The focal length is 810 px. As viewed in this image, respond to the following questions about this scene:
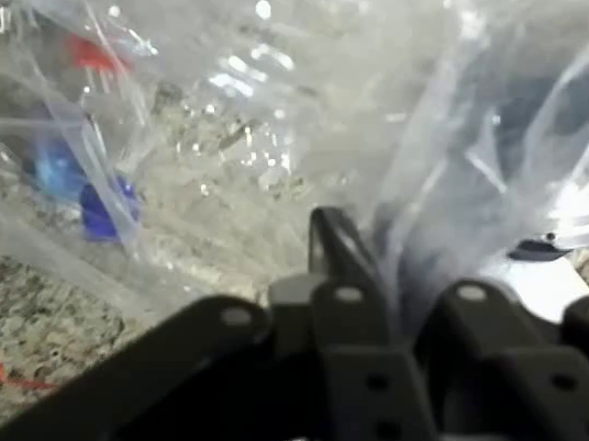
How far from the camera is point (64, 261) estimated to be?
1.673 feet

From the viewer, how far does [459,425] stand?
0.130 m

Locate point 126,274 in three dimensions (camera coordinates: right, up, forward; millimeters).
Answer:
(-113, -36, 534)

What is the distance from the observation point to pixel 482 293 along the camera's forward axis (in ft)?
0.443

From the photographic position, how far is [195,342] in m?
0.115

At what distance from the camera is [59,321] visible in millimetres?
548

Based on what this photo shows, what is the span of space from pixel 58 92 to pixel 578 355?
1.284ft

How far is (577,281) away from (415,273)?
0.733 meters

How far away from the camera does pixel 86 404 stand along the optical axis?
3.95 inches

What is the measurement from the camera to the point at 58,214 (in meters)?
0.485

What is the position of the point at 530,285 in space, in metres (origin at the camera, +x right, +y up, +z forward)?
(0.220, -0.061, 0.785)

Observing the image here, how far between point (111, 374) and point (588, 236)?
26.80 inches

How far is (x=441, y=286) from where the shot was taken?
0.142 meters

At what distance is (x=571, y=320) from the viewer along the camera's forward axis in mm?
129

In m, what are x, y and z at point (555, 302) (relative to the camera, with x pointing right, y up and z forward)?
(0.252, -0.079, 0.816)

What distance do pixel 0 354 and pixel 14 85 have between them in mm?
209

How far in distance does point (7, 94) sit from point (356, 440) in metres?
0.400
